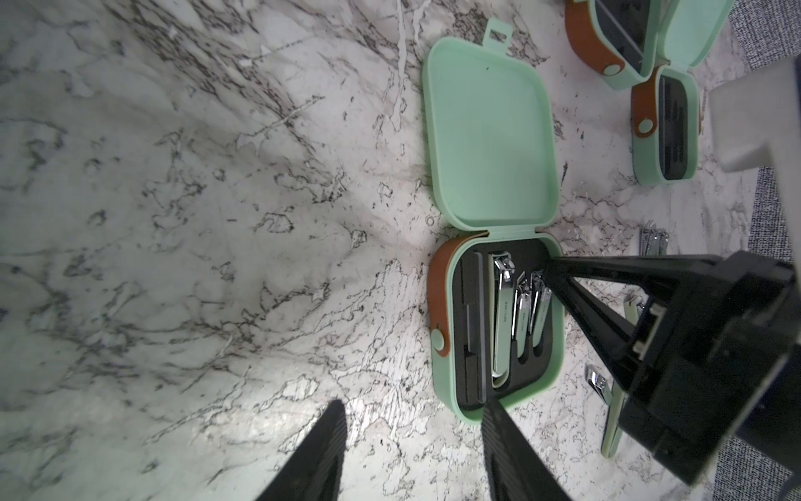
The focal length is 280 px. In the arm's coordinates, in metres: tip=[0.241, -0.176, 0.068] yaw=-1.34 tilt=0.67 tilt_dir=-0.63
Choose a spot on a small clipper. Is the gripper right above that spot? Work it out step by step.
Small clipper: at (502, 299)
Going straight down, the gripper lands at: (350, 354)
Error right in the image ≈ 0.094 m
Error up in the image ≈ 0.019 m
Image right, in the arm's axes = (cos(yaw), sin(yaw)) = (cos(-1.34), sin(-1.34)) = (0.229, -0.973)
Image up, in the arm's axes = (-sin(yaw), cos(yaw)) = (0.973, 0.229)
Move = error right × image right + error up × image up = 0.094 × (0.229, -0.973) + 0.019 × (0.973, 0.229) = (0.040, -0.087) m
Goal = tip + move = (0.241, -0.176) + (0.040, -0.087) = (0.281, -0.263) m
Distance to move = √(0.040² + (-0.087)²) = 0.096 m
Lined up (within 0.02 m)? 0.096 ≥ 0.02, so no
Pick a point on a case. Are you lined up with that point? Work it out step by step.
Case: at (488, 103)
Going straight down, the gripper lands at: (350, 354)
Error right in the image ≈ 0.094 m
Error up in the image ≈ 0.138 m
Image right, in the arm's axes = (cos(yaw), sin(yaw)) = (cos(-1.34), sin(-1.34)) = (0.229, -0.973)
Image up, in the arm's axes = (-sin(yaw), cos(yaw)) = (0.973, 0.229)
Move = error right × image right + error up × image up = 0.094 × (0.229, -0.973) + 0.138 × (0.973, 0.229) = (0.156, -0.060) m
Goal = tip + move = (0.241, -0.176) + (0.156, -0.060) = (0.397, -0.236) m
Distance to move = √(0.156² + (-0.060)²) = 0.167 m
Lined up (within 0.02 m)? 0.167 ≥ 0.02, so no
